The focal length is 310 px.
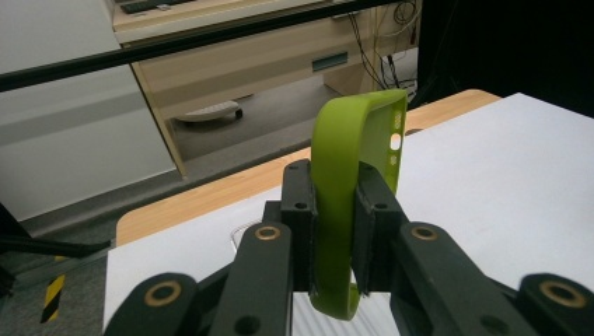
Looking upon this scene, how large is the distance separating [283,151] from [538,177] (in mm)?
1286

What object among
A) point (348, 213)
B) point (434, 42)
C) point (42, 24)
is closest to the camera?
point (348, 213)

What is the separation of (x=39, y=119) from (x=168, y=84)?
48.5cm

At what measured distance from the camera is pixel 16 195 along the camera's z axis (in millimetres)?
1252

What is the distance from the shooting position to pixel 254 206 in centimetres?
45.0

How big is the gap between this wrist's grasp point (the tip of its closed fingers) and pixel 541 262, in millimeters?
354

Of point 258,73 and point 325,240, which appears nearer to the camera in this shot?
point 325,240

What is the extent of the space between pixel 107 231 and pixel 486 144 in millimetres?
1440

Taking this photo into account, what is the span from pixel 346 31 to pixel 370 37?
14.7 centimetres

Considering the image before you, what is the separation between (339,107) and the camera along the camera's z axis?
0.305 ft

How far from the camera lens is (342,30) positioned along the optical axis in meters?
1.496

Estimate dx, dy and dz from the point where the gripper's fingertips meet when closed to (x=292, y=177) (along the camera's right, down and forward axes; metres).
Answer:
(-0.011, -0.004, -0.017)

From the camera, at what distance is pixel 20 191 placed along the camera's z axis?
125.0 centimetres

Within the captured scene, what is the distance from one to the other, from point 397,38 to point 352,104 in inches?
69.33

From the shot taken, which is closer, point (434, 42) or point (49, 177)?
point (49, 177)

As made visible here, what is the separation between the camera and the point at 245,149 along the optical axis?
1.702 metres

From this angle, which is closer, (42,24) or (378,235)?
(378,235)

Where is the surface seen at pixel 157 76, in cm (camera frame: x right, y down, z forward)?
(-58.6, -38.1, 126.5)

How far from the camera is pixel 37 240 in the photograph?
1.103m

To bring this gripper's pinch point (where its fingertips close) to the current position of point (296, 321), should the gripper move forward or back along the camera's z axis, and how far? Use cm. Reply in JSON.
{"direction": "forward", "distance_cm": 19.6}

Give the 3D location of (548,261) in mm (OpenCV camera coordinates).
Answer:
(278, 104, 334)

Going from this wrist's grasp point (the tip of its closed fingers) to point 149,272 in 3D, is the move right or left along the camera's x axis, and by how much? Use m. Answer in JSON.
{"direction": "left", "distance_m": 0.194}

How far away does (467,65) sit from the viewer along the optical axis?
1.452m

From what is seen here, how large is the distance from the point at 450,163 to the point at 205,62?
114.7 centimetres

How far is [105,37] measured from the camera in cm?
109.7

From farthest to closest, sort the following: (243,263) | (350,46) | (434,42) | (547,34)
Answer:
1. (350,46)
2. (434,42)
3. (547,34)
4. (243,263)

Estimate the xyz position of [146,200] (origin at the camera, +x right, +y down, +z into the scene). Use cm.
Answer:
(-71.4, 15.8, 142.6)
